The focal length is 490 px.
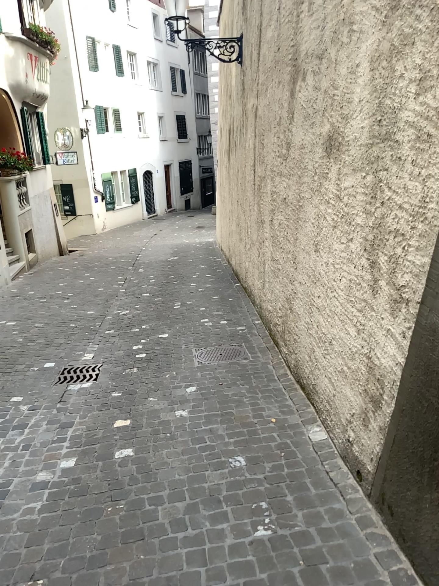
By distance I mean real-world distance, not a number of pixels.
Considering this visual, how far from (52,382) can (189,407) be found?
144 cm

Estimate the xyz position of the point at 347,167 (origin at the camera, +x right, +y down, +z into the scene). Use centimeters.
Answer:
(64, -59, 240)

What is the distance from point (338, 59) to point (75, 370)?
336cm

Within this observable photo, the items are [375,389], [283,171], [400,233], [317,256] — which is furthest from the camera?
[283,171]

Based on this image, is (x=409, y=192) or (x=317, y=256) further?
(x=317, y=256)

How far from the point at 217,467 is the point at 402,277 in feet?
4.90

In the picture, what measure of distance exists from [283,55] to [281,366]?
255 centimetres

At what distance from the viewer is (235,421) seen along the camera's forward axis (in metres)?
3.20

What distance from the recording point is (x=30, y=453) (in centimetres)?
300

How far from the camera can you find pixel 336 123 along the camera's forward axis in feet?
8.48

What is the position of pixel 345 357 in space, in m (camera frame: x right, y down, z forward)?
(0.64, 0.36, 2.47)

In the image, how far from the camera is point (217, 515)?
7.35 feet

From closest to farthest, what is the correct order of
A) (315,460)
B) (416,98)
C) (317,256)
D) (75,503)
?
1. (416,98)
2. (75,503)
3. (315,460)
4. (317,256)

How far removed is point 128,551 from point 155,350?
2.88 metres

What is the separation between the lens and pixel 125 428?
324cm

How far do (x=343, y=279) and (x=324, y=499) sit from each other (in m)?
1.06

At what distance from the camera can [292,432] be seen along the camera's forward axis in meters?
2.97

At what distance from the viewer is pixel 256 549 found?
6.59 ft

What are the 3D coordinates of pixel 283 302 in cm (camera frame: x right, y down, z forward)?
(55, 13, 409)

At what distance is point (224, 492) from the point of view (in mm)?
2414

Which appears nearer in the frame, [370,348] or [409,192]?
[409,192]

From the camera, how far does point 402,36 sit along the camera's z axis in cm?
179

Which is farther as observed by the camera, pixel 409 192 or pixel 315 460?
pixel 315 460
